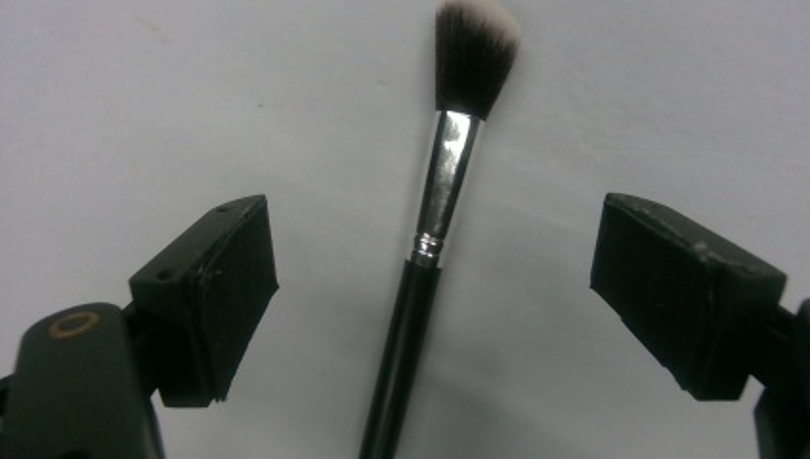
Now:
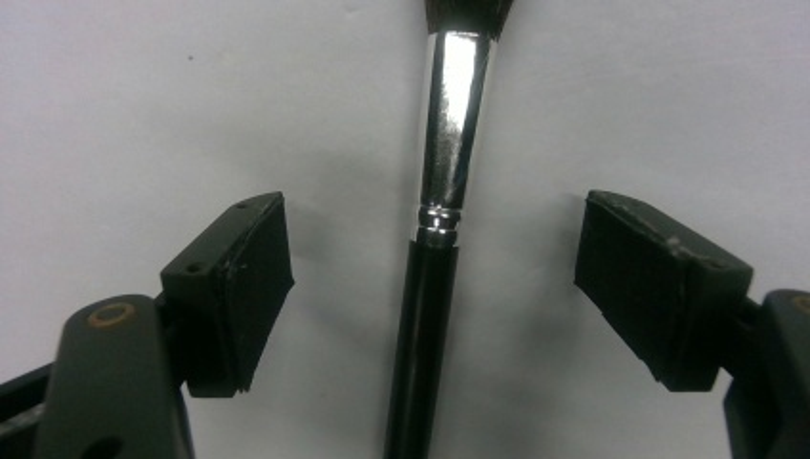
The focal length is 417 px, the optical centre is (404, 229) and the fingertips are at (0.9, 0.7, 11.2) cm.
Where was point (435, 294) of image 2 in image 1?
[419, 301]
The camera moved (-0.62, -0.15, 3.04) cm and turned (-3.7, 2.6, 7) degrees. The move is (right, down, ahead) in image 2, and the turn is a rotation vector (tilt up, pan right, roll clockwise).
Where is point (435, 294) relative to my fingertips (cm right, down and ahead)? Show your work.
Match in image 1: (419, 301)
Lens distortion: small
Without the rotation = (419, 301) rotated by (3.7, -2.6, -7) degrees = (407, 272)
Disparity in x = 407 - 435 = -28 px
Pixels from centre = 407 - 404 = 3 px
Depth = (focal length * move right - pixels from centre * move ahead) / disparity = (417 * (-0.62) - 3 * 3.04) / (-28) = (-258.54 - 9.12) / (-28) = -267.66 / (-28) = 9.6 cm
Right of the camera = (x - centre x) * depth / focal length = (435 - 404) * 9.6 / 417 = 0.7 cm
Down from the camera = (y - centre y) * depth / focal length = (294 - 229) * 9.6 / 417 = 1.5 cm
Offset = (right, down, depth) - fingertips = (0.7, 1.5, 9.6) - (0.9, 0.7, 11.2) = (-0.2, 0.8, -1.6) cm
Between the fingers? yes
